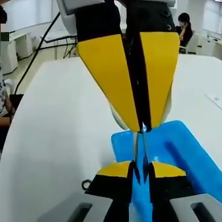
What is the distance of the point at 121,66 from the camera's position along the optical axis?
0.06 m

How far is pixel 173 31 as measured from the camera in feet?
0.18

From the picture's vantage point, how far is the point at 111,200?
0.06 m

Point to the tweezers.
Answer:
[135, 148]

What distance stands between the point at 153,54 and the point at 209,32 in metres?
5.26

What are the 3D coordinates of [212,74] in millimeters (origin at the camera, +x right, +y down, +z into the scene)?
(463, -169, 504)

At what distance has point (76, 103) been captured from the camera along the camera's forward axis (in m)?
0.35

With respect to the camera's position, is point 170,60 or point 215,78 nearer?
point 170,60

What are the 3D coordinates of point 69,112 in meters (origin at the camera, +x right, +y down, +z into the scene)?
(-0.099, 0.004, 0.323)

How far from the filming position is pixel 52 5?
3.09 metres

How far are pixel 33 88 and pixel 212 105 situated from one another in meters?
0.57

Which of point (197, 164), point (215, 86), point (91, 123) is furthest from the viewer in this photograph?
point (215, 86)

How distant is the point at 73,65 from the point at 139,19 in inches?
21.98

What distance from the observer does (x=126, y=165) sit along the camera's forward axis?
9.6cm

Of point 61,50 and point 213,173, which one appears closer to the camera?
point 213,173

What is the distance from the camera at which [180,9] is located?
2888 mm

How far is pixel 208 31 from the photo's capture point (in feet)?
10.80

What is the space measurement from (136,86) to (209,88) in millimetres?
471
